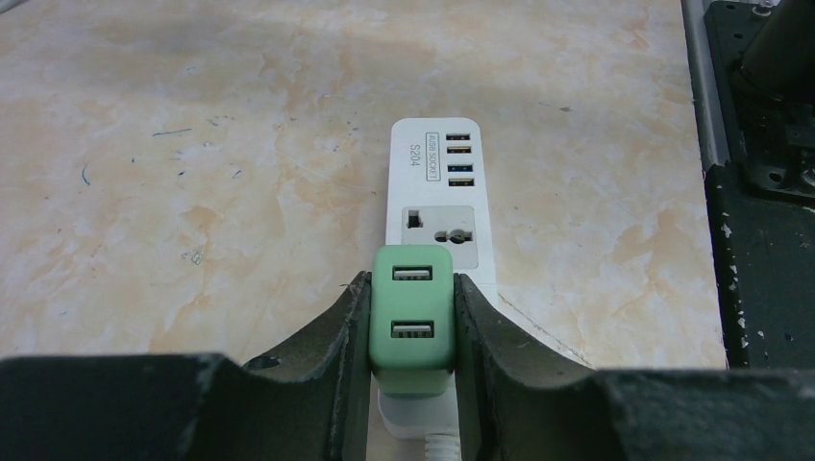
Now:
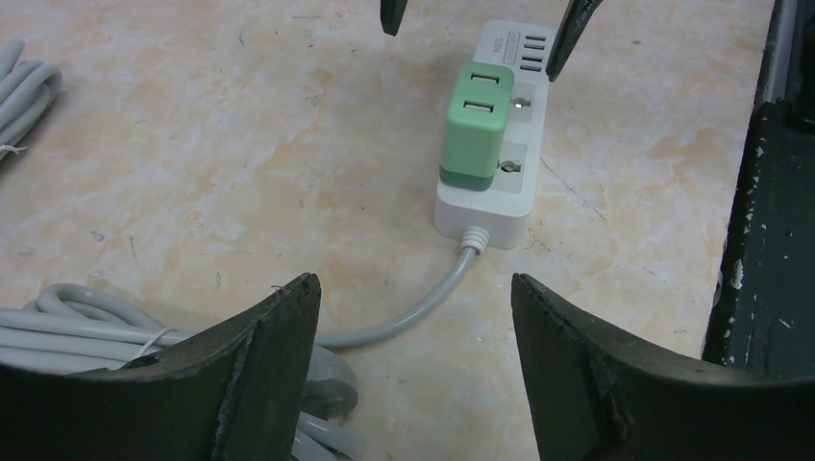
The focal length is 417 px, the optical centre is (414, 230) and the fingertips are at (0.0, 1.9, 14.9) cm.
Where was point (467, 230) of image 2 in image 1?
[429, 437]
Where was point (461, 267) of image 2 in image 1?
out of view
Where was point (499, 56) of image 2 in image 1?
[420, 170]
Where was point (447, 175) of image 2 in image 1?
[387, 394]
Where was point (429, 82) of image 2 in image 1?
[340, 202]
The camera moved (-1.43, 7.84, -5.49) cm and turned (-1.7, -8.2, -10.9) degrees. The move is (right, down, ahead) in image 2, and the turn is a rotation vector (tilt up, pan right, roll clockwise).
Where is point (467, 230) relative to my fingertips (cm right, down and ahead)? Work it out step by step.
In image 1: (429, 437)
Lens distortion: small
Without the rotation = (429, 437) rotated by (1.7, 8.2, 10.9) degrees = (450, 428)
Parallax in y = 428 − 230 = 198 px
Pixels from centre = 428 − 230 = 198 px
Depth = (focal length × move down − pixels from centre × move ahead) / parallax = (417 × 7.84 − 198 × (-5.49)) / 198 = (3269.28 − (-1087.02)) / 198 = 4356.3 / 198 = 22.0 cm
Right of the camera = (x − centre x) × depth / focal length = (467 − 414) × 22.0 / 417 = 2.8 cm
Down from the camera = (y − centre y) × depth / focal length = (230 − 230) × 22.0 / 417 = 0.0 cm
Offset = (right, down, depth) − fingertips = (2.8, 0.0, 22.0) − (0.0, 1.9, 14.9) = (2.8, -1.9, 7.1) cm
Between the fingers? no
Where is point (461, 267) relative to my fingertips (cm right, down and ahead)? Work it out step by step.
In image 1: out of view, so can't triangulate
Estimated depth ≈ 21.1 cm
Right of the camera = (x − centre x) × depth / focal length = (461 − 414) × 21.1 / 417 = 2.4 cm
Down from the camera = (y − centre y) × depth / focal length = (267 − 230) × 21.1 / 417 = 1.9 cm
Offset = (right, down, depth) − fingertips = (2.4, 1.9, 21.1) − (0.0, 1.9, 14.9) = (2.4, 0.0, 6.2) cm
Between the fingers? no
